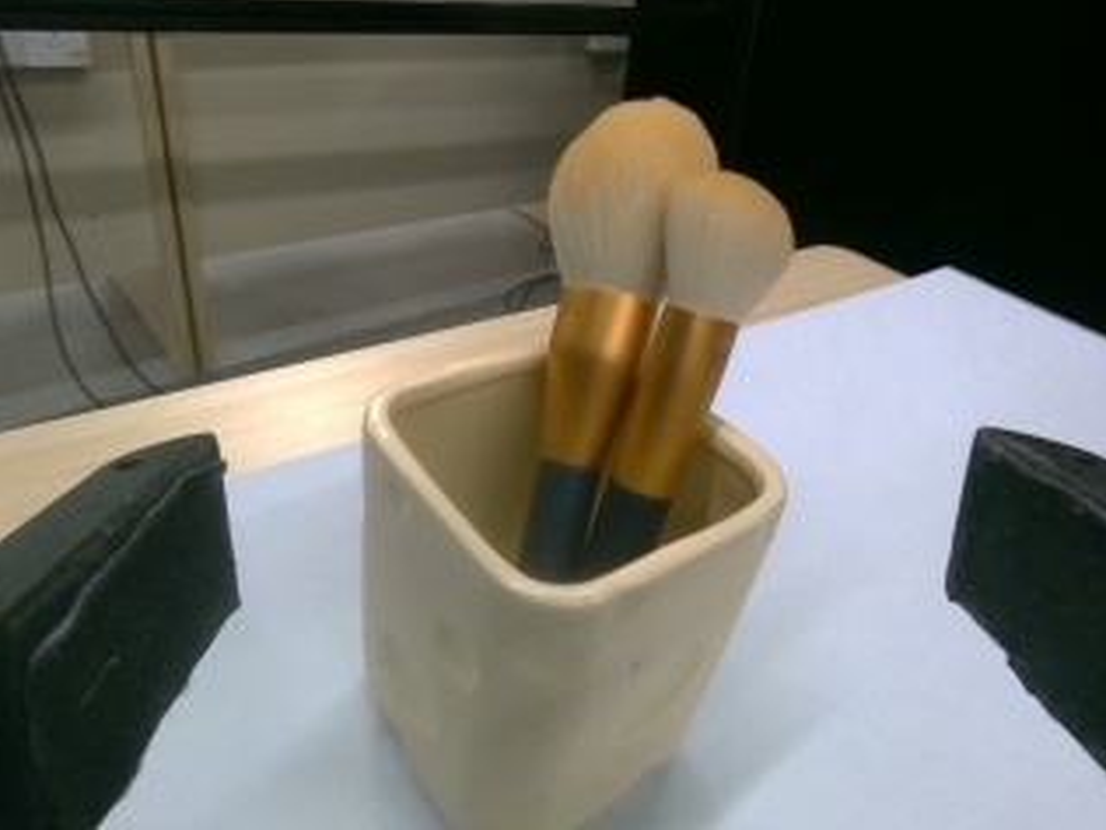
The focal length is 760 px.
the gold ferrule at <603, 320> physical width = 23 mm.
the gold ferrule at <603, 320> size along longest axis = 45 mm.
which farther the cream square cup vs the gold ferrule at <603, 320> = The gold ferrule.
